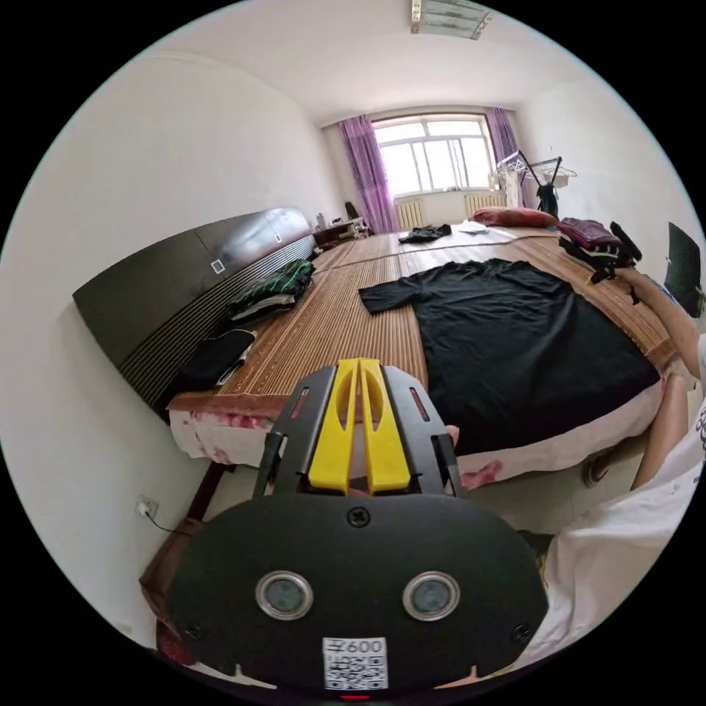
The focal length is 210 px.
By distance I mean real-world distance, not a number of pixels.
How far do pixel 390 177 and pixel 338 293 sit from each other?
5494 mm

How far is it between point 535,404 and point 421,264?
107.1 cm

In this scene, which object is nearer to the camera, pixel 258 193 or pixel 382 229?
pixel 258 193

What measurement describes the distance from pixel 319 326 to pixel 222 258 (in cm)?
114.7

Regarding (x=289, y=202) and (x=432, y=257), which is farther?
(x=289, y=202)

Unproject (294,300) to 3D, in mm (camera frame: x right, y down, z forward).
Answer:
(-372, -358, 1170)

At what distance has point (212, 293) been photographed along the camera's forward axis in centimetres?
120.8

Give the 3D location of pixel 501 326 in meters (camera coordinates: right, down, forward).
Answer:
(0.465, -0.113, 0.572)

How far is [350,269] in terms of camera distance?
1.458m

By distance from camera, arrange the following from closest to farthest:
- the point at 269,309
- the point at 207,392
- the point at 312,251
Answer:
the point at 207,392
the point at 269,309
the point at 312,251

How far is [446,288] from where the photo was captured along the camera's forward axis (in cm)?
85.0

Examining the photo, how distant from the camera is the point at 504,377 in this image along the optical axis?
43.2cm

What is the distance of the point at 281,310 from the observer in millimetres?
1183

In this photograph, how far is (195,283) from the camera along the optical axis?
3.551 feet

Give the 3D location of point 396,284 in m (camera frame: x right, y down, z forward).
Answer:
(0.197, -0.393, 1.016)

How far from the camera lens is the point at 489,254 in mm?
1059

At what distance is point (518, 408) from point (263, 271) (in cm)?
208.7

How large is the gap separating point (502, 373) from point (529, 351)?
0.134 meters

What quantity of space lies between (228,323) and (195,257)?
53.2 centimetres

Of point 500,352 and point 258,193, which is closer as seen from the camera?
point 500,352

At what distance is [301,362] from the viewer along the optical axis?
0.721 metres

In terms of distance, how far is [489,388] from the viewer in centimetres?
42.3

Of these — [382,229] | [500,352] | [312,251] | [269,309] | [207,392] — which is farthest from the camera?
[382,229]
